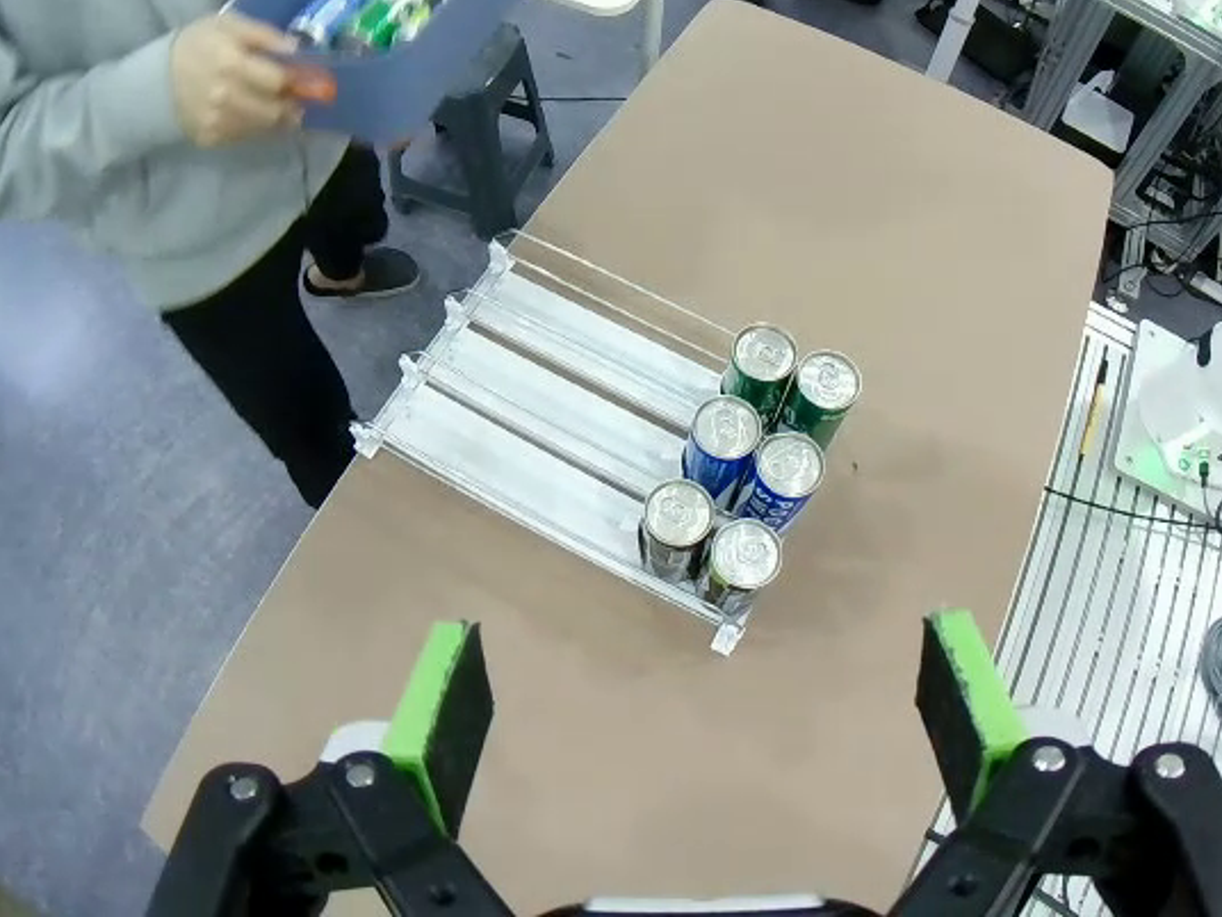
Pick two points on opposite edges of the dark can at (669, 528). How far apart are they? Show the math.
Real size ≈ 4.7 cm
Opposite edges: (642, 519), (705, 540)
Apparent size = √((705 − 642)² + (540 − 519)²) = 66 px
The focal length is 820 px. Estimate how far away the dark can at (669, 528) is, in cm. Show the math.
Distance from the camera = focal length × real size ÷ apparent size = 820 × 4.7 ÷ 66 = 58.4 cm
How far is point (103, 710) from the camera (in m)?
1.26
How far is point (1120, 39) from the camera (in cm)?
218.3
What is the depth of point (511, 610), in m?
0.66
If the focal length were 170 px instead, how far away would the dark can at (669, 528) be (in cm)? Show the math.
Distance from the camera = focal length × real size ÷ apparent size = 170 × 4.7 ÷ 66 = 12.1 cm
